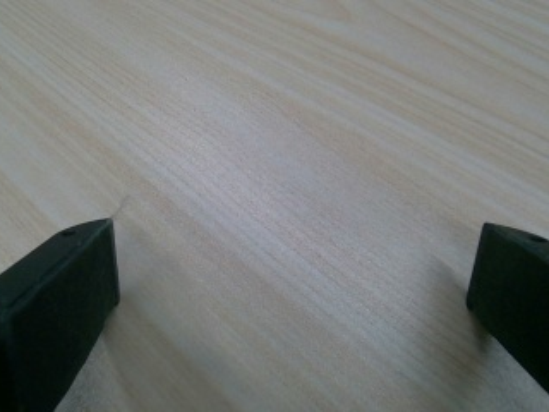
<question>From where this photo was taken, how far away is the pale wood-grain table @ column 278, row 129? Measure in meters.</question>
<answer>~0.125 meters</answer>
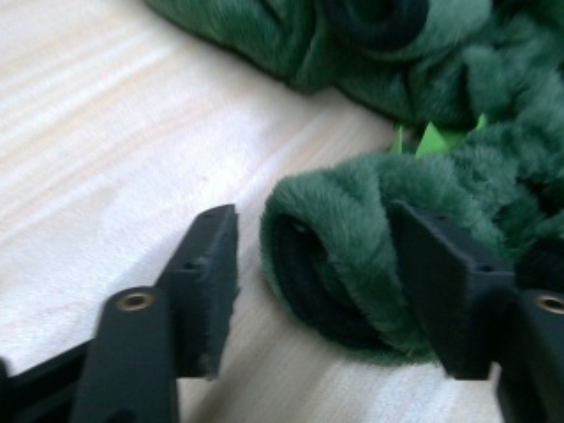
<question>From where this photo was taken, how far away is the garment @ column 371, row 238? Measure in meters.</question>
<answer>~0.090 meters</answer>
